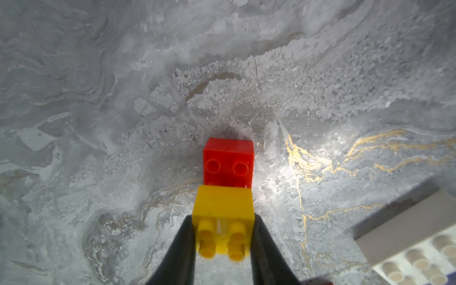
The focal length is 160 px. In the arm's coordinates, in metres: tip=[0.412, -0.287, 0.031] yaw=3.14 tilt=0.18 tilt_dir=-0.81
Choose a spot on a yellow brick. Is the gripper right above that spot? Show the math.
Yellow brick: at (224, 215)
Going straight down, the gripper lands at: (224, 225)
Offset right in the picture ≈ 0.000 m
Offset up in the picture ≈ 0.013 m
Picture right, in the arm's axes = (cos(yaw), sin(yaw)) = (cos(3.14), sin(3.14)) = (-1.000, 0.002)
Picture up, in the arm's axes = (-sin(yaw), cos(yaw)) = (-0.002, -1.000)
Move = offset right · picture right + offset up · picture up = 0.000 · (-1.000, 0.002) + 0.013 · (-0.002, -1.000) = (0.000, -0.013) m
Goal = tip + move = (0.412, -0.287) + (0.000, -0.013) = (0.412, -0.300) m
Distance to move = √(0.000² + (-0.013)²) = 0.013 m
Lined up (within 0.02 m)? 0.013 < 0.02, so yes
